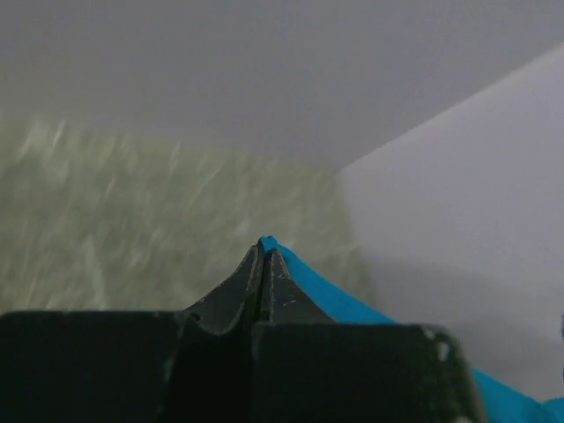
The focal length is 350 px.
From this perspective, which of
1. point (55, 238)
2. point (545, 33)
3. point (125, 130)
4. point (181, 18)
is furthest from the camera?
point (545, 33)

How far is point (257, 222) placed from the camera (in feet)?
2.381

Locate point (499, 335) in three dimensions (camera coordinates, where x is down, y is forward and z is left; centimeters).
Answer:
(25.4, 71.3, -45.7)

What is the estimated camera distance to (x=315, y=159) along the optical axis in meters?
0.842

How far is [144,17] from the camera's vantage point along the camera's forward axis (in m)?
0.366

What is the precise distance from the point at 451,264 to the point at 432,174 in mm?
213

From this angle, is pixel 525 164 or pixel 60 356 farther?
pixel 525 164

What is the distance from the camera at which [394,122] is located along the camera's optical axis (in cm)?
78.0

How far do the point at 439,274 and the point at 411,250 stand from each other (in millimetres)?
82

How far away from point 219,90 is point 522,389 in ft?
2.652

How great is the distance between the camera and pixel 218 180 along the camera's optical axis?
27.46 inches

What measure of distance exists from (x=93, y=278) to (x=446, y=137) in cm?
75.5

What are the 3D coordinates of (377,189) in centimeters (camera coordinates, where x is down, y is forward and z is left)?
(-6.2, 90.1, -25.3)

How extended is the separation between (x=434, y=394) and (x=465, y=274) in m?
0.837

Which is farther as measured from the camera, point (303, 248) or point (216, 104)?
point (303, 248)

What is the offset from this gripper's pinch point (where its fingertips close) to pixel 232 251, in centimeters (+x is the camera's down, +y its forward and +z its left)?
(5.3, 49.6, 8.5)

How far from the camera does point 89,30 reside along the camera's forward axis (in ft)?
1.185

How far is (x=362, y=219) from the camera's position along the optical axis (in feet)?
3.045

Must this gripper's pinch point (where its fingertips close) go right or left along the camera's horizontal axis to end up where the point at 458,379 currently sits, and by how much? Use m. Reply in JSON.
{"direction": "right", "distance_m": 0.022}

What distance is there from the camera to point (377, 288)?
2.950 ft

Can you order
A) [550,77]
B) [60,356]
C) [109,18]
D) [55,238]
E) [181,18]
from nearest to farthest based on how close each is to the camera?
[60,356] < [109,18] < [181,18] < [55,238] < [550,77]

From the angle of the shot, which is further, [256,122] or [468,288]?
[468,288]

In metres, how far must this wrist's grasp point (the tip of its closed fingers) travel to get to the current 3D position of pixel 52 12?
0.357

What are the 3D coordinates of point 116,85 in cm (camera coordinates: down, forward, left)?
(-16.7, 44.3, 21.2)

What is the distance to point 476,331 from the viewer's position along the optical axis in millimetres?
742

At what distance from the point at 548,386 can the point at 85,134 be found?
937mm

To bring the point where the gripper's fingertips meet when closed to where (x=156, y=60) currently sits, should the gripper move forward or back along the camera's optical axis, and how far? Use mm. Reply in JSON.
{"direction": "forward", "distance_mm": 275}
